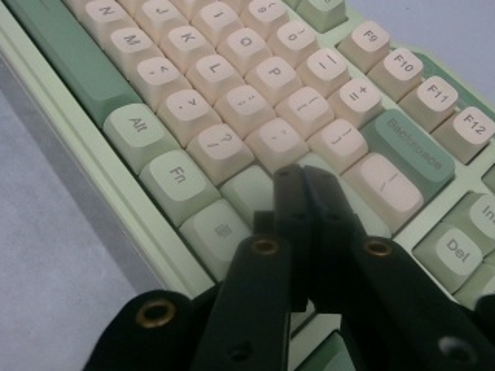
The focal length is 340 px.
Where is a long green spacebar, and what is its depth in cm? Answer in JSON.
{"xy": [90, 74], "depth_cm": 11.9}
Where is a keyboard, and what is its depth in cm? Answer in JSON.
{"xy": [195, 93], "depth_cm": 12.3}
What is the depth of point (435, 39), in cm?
22.2
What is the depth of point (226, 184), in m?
0.110
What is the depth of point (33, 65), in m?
0.125
